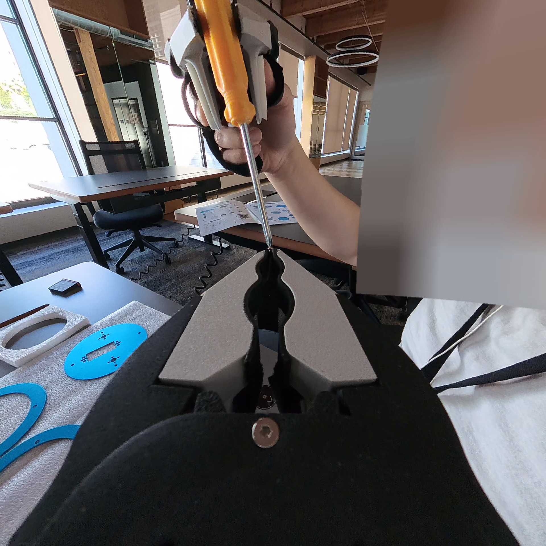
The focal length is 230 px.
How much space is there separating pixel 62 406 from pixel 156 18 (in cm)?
464.6

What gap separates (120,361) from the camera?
37.2 cm

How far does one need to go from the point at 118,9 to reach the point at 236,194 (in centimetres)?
334.4

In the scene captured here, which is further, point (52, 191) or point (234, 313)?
point (52, 191)

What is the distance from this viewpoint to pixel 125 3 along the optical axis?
2.61 m

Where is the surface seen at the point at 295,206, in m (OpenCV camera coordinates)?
(0.033, -0.102, 0.348)

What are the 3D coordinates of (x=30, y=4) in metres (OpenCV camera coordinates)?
(-2.183, -2.416, 2.063)

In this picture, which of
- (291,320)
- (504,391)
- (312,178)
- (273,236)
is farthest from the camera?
(273,236)

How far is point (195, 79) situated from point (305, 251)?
50.2 centimetres

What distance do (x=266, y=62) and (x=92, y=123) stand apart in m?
3.31

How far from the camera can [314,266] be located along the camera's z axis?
1.20m

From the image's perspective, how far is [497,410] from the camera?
199 millimetres

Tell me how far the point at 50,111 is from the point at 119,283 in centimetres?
349.0

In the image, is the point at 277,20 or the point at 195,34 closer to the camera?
the point at 195,34

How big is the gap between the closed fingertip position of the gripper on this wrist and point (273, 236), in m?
0.53

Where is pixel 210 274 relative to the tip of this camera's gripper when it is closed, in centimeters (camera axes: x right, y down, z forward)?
(-51.9, 3.0, 176.4)

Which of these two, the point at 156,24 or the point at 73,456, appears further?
the point at 156,24

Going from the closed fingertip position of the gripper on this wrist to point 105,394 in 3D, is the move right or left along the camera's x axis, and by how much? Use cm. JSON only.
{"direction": "left", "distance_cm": 4.5}

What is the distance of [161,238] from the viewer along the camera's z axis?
2.30 m

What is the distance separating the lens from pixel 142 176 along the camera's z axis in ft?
5.77

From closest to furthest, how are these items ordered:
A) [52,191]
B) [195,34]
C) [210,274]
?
[195,34], [52,191], [210,274]

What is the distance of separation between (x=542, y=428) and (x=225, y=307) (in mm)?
256

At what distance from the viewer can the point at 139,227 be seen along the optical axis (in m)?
1.94

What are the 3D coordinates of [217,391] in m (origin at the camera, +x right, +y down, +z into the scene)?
(-0.016, 0.035, 0.067)

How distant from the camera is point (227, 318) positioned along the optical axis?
8.5 cm

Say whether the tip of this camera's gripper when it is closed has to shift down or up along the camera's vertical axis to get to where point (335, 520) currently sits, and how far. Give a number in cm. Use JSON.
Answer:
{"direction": "down", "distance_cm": 5.7}

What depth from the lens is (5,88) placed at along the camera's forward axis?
231.3cm
